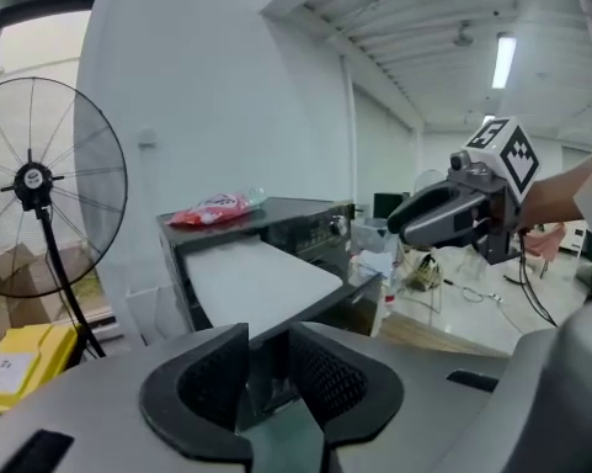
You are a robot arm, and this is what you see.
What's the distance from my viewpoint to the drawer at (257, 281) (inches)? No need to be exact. 11 inches
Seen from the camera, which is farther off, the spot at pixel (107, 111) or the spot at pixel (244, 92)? the spot at pixel (244, 92)
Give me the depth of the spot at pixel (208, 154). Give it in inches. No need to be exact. 37 inches
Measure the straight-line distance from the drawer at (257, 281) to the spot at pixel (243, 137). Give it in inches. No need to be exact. 43 inches
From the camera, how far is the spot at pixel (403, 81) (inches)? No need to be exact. 95 inches
